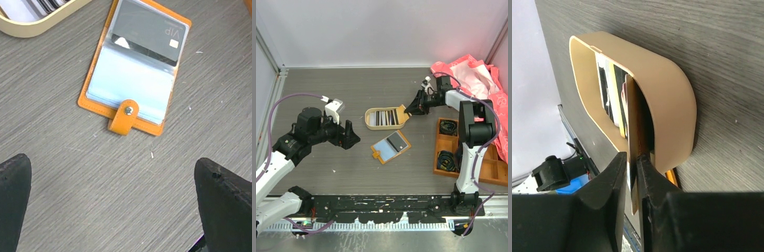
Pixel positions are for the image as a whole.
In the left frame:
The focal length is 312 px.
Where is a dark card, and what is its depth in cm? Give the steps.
Location: (148, 29)
Edge pixels: (115, 17), (182, 45)
Apparent span = sqrt((182 - 115)^2 + (45 - 17)^2) = 73 px
Actual span ≈ 8.9 cm
Depth = focal length * actual span / apparent span = 312 * 8.9 / 73 = 38.0 cm
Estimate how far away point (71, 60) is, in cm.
34.6
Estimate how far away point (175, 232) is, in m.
0.361
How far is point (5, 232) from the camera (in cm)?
11.5
